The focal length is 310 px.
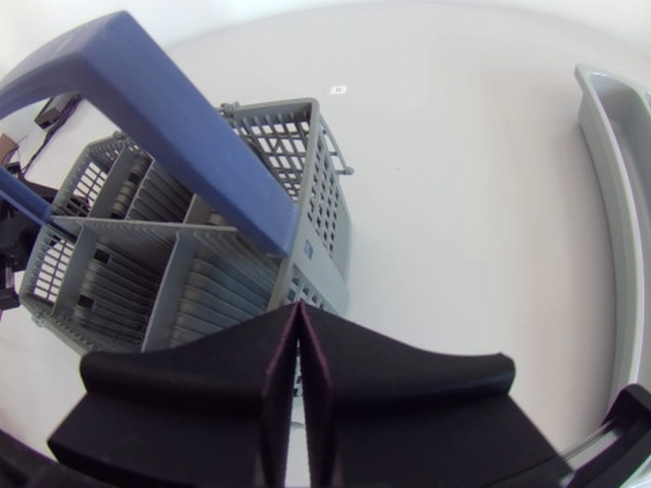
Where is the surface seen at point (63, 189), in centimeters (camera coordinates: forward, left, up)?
(19.1, 22.4, 4.5)

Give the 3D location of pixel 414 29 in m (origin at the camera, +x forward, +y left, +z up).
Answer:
(0.344, -0.131, 0.298)

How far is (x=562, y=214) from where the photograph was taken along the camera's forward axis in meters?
0.196

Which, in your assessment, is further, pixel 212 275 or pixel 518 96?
pixel 518 96

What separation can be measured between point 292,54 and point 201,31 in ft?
1.102

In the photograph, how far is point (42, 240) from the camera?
17.7cm

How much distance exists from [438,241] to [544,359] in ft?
0.390

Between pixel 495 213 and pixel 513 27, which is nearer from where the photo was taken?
pixel 495 213

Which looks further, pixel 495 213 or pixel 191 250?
pixel 495 213

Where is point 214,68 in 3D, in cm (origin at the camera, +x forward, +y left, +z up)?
(42.0, 17.6, 28.6)

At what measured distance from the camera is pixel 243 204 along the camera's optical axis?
3.77 inches

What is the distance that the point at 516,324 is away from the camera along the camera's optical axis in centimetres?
17.7

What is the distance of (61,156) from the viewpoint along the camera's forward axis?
49.3 centimetres

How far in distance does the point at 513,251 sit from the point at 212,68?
49.4 cm

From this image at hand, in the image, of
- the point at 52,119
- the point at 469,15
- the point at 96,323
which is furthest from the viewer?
the point at 52,119

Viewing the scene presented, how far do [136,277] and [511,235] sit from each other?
0.973 feet

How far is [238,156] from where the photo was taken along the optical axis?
0.092m

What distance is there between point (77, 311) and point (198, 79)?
40.6 cm

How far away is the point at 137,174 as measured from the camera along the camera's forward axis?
20.6 centimetres

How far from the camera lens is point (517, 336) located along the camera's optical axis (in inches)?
6.80

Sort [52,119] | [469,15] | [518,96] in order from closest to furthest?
[518,96] < [469,15] < [52,119]

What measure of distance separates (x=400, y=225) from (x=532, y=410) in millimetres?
170

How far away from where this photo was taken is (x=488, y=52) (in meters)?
0.293
